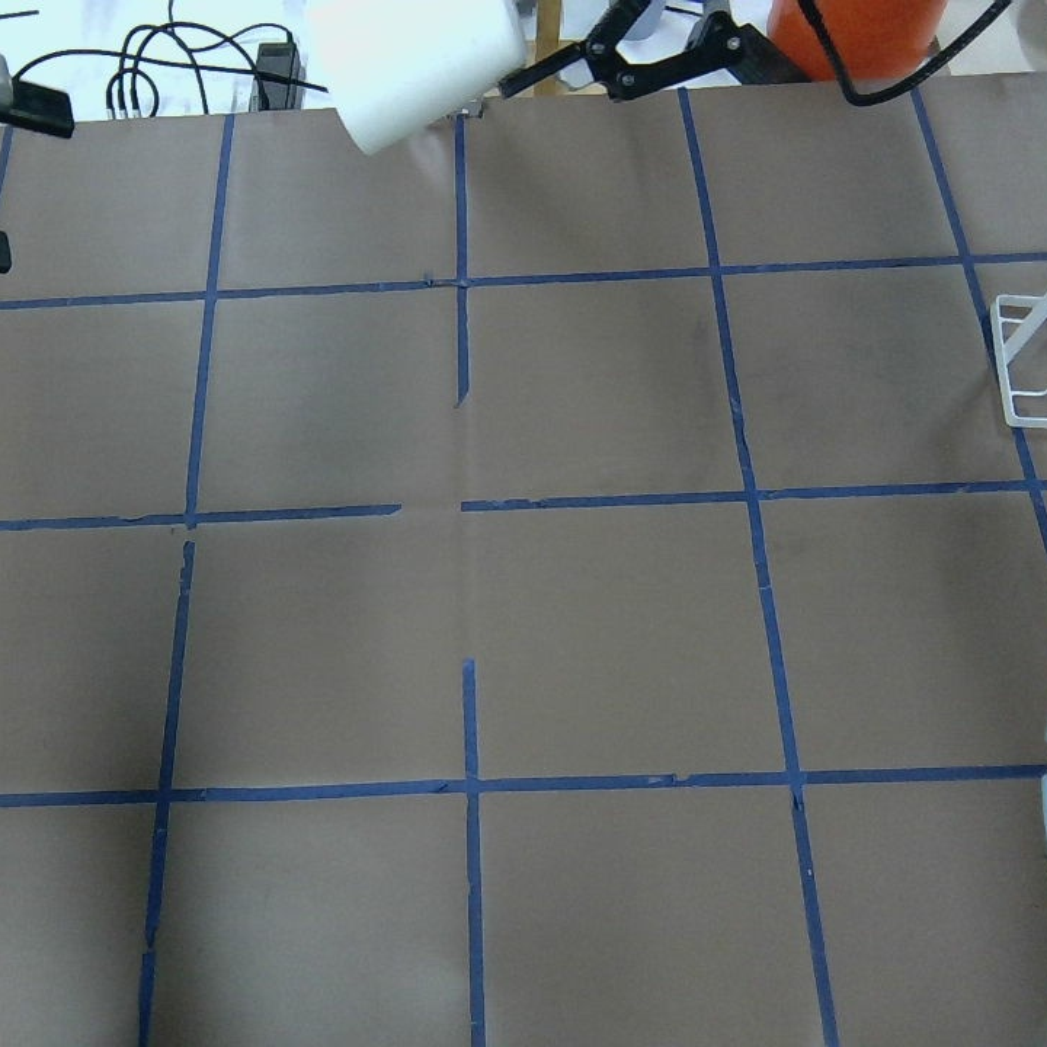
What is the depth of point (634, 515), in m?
0.87
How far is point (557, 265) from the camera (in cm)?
98.6
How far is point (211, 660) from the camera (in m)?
0.84
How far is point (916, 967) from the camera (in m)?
0.72
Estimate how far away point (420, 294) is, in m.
0.98
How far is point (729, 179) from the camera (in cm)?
101.6
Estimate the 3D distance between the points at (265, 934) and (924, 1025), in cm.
46.8
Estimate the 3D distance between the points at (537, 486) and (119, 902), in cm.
47.2
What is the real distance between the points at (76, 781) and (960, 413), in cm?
81.1
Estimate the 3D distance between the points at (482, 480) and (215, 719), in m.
0.30
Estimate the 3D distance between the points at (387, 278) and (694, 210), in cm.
30.9
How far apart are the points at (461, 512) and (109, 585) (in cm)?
30.9
